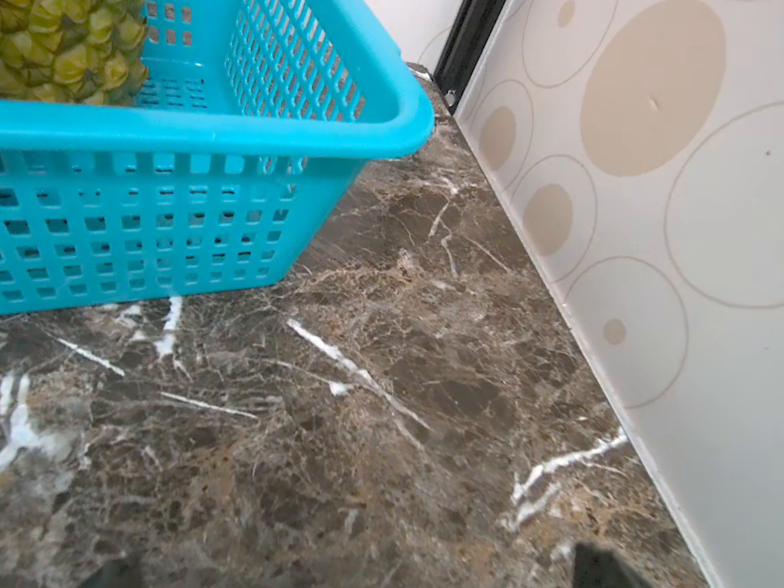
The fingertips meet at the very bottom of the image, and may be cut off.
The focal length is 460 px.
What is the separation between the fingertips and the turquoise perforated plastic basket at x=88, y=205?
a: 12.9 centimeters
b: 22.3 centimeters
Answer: a
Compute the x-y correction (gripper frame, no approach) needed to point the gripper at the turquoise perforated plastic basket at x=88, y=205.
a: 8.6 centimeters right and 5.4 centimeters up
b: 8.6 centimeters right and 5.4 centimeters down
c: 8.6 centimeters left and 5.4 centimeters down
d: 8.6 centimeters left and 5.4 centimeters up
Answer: d
